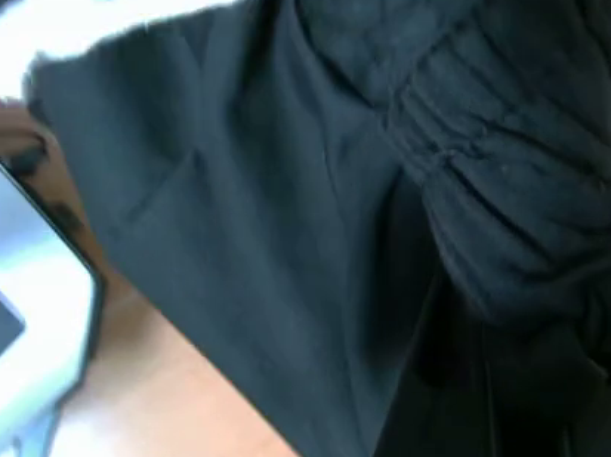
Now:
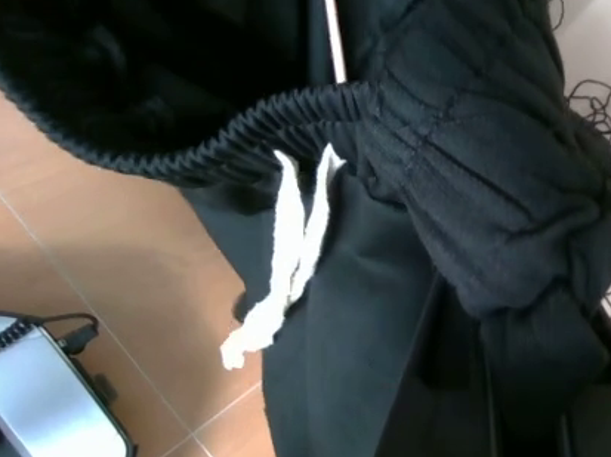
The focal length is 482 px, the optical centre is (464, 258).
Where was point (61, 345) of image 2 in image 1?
[7, 166]
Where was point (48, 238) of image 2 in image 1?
out of view
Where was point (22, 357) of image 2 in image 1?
out of view
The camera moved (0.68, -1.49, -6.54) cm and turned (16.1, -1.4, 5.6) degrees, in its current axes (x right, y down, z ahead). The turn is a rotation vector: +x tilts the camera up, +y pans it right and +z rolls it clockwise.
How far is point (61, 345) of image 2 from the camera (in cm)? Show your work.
Match in image 1: (7, 166)
Lens distortion: too large to triangulate
Depth ≈ 71.3 cm
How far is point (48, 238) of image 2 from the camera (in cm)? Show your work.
Match in image 1: out of view, so can't triangulate
Depth ≈ 92.4 cm
